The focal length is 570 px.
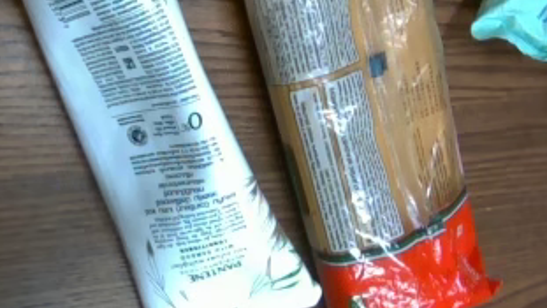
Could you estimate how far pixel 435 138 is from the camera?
0.270 metres

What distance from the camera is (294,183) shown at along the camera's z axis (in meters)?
0.256

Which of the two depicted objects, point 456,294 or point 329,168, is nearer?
point 329,168

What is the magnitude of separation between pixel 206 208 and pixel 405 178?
0.094 meters

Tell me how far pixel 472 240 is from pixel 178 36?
7.24 inches

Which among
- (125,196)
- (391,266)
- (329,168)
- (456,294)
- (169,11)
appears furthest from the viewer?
(456,294)

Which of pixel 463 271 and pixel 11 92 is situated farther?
pixel 463 271

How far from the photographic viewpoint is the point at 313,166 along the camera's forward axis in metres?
0.242

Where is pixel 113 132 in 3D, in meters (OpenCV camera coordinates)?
(-0.059, -0.008, 0.206)

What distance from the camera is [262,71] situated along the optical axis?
25.6cm

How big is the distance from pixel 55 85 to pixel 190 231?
0.254 feet

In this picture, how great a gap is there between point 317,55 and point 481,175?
0.148m

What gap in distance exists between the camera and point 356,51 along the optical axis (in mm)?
236

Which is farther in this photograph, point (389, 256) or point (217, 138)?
point (389, 256)

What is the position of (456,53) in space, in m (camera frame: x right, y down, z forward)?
(0.090, -0.050, 0.307)

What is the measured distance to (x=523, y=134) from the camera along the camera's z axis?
34.1 centimetres

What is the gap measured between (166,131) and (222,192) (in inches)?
1.21

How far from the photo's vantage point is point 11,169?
0.690 feet

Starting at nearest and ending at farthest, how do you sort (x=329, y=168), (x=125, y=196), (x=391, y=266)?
1. (x=125, y=196)
2. (x=329, y=168)
3. (x=391, y=266)

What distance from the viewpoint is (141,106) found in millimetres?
199

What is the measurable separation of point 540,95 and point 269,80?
177 millimetres

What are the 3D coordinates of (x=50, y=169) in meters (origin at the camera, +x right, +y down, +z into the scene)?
(-0.089, 0.006, 0.218)

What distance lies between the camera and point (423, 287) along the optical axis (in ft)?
0.901
